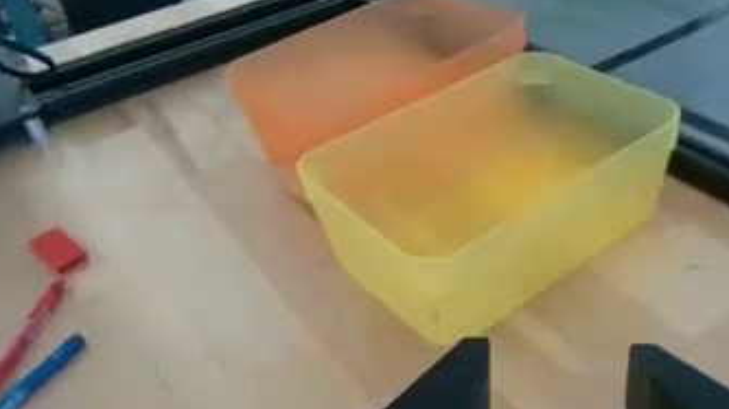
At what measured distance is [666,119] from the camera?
38.6 centimetres

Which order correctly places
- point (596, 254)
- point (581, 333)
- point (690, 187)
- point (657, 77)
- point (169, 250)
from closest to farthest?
point (581, 333) → point (596, 254) → point (690, 187) → point (169, 250) → point (657, 77)

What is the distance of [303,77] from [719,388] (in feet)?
1.581

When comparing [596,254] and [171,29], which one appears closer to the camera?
[596,254]

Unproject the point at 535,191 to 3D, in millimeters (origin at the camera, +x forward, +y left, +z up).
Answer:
(445, -110, 9)

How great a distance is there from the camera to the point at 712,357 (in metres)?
0.312

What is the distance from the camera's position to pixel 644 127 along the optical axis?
406 millimetres

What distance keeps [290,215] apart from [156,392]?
0.495 ft

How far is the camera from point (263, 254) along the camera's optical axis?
44.6 cm

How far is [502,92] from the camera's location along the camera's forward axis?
1.596 feet

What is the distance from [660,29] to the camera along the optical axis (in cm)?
259.9

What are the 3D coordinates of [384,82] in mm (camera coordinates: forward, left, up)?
(586, -18, 98)

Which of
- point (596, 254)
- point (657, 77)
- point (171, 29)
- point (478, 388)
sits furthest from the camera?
point (657, 77)

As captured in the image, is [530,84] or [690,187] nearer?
[690,187]

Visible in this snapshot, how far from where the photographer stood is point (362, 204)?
1.431ft

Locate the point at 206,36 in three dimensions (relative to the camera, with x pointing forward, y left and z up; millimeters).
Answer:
(737, 147, 161)

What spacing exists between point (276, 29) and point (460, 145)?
1.013 ft

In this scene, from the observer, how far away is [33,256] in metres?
0.486

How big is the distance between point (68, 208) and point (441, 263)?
0.321 metres

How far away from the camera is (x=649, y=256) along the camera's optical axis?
378 mm

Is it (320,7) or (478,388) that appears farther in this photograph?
(320,7)

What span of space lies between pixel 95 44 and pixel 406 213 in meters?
0.436

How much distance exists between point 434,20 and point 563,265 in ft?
0.931
